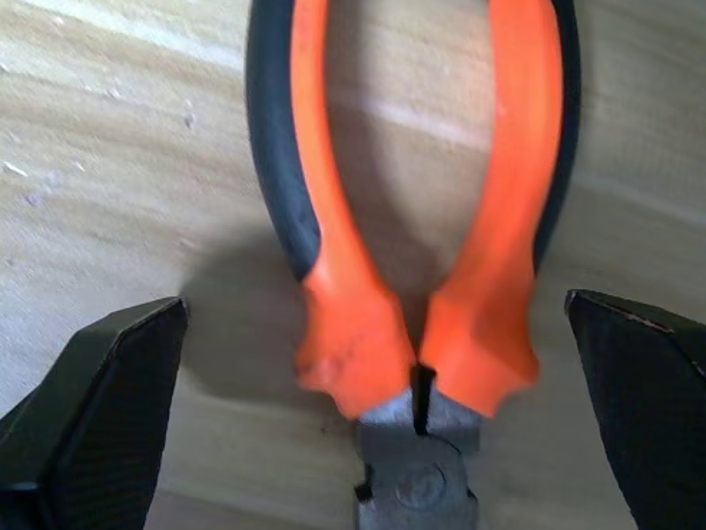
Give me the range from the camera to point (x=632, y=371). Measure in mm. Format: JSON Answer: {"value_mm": 83}
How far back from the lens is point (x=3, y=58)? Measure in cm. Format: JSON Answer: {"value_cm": 9.3}
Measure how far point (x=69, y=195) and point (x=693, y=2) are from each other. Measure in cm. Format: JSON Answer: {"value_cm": 13.1}
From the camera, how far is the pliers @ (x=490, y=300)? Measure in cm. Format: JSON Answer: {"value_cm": 9.6}
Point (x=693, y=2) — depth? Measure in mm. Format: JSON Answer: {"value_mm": 121}
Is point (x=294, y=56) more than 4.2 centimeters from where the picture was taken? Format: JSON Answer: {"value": true}
